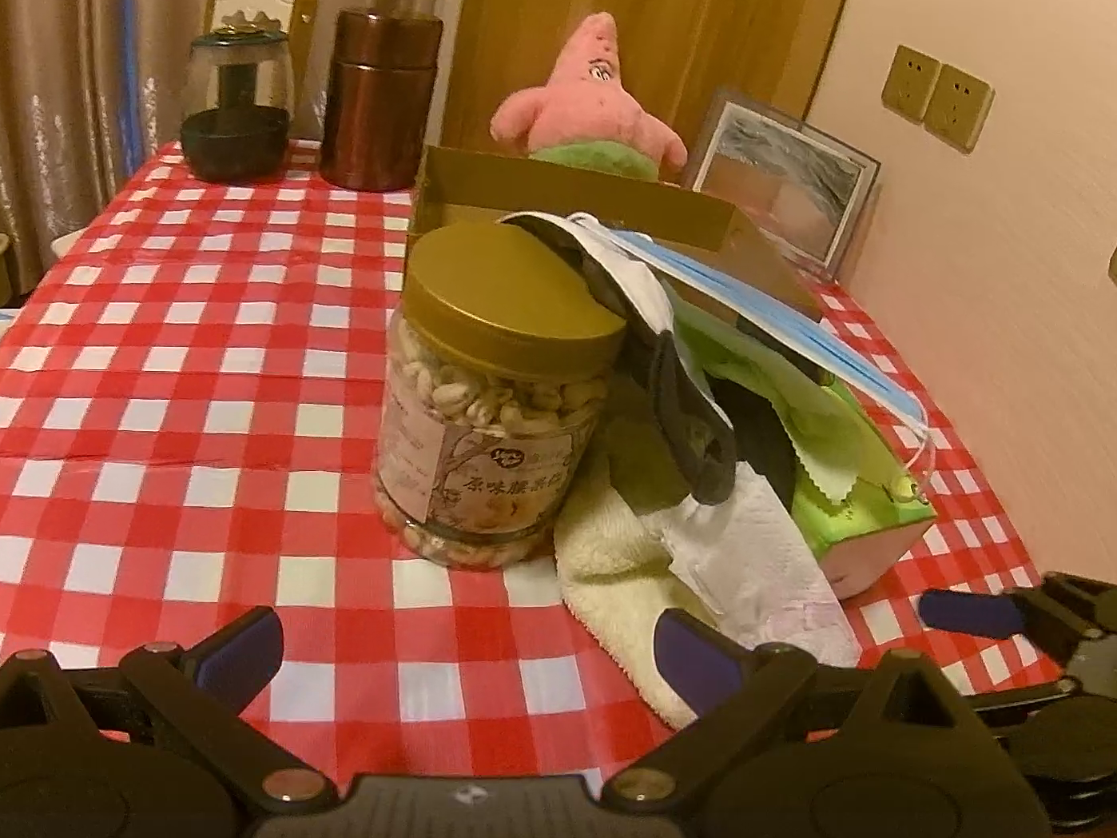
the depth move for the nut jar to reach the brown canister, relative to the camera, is farther
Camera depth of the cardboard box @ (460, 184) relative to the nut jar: farther.
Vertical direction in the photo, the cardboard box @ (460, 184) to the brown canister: up.
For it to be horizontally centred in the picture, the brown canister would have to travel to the right.
